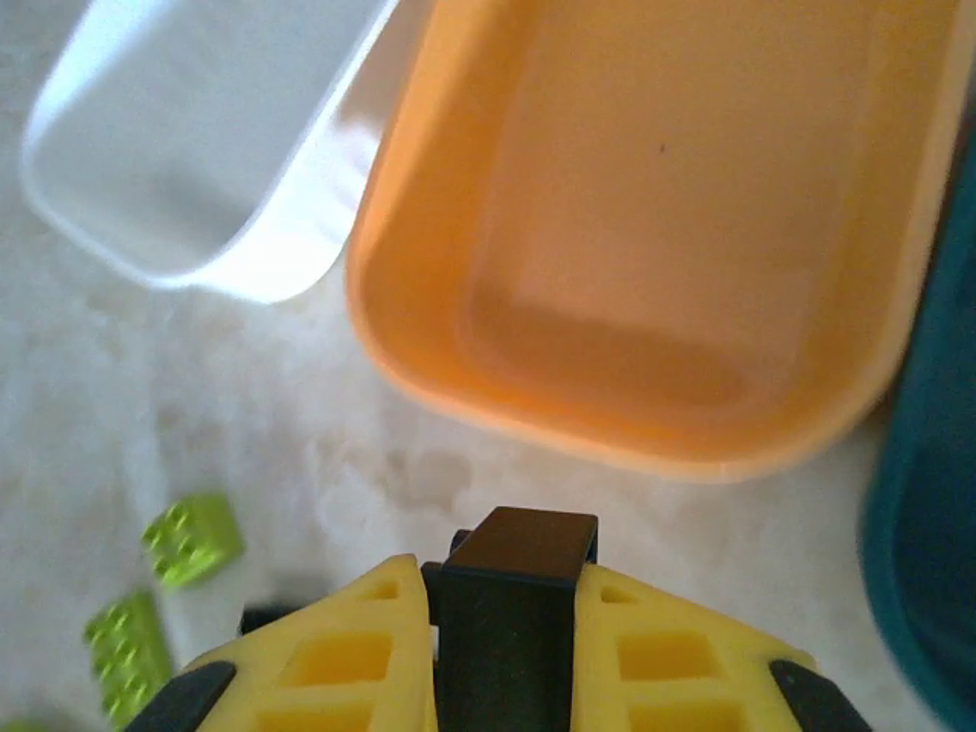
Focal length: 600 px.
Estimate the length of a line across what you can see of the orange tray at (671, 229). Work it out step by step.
Physical span ≈ 16.4 cm
Opposite edges: (349, 239), (932, 239)
Span in the image = 932 - 349 = 583 px
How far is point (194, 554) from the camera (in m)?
0.25
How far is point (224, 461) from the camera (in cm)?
28.4
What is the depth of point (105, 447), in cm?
31.1
